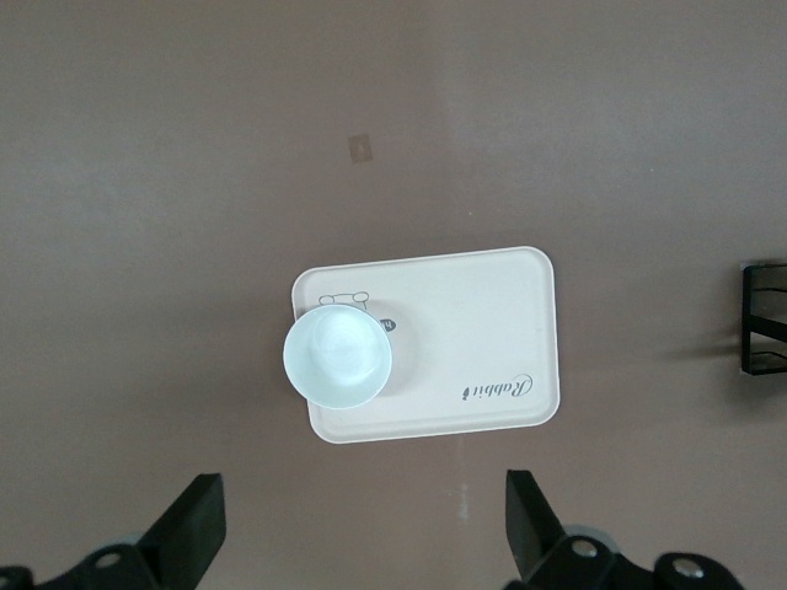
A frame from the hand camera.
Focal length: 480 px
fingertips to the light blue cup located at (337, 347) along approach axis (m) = 0.40
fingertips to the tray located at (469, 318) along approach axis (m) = 0.41
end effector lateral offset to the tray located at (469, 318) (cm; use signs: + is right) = +10
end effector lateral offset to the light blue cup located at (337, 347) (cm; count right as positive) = -6
